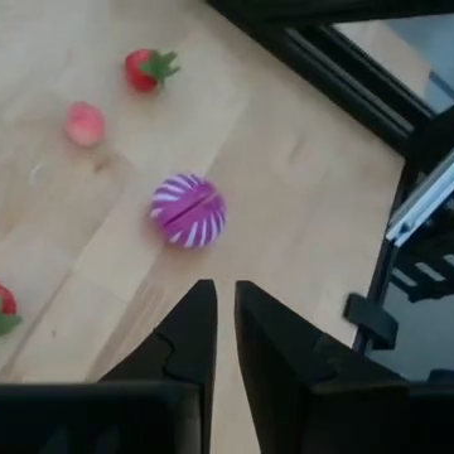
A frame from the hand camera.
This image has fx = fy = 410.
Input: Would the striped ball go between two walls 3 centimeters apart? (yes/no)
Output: No
